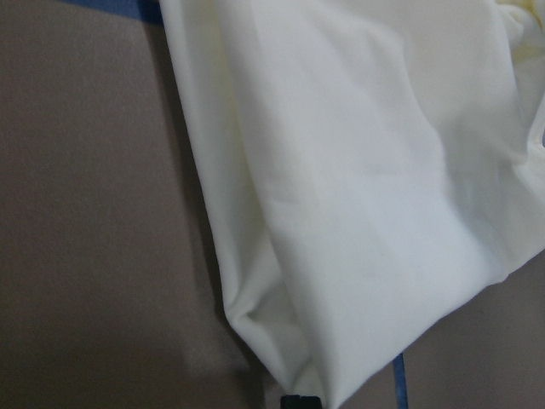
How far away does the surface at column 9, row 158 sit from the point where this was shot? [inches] 4.6
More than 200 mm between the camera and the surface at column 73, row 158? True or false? false
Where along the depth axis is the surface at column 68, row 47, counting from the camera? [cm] 13.1
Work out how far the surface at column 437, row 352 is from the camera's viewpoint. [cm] 24.0
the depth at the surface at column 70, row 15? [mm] 133
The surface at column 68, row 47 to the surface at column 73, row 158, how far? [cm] 3.8
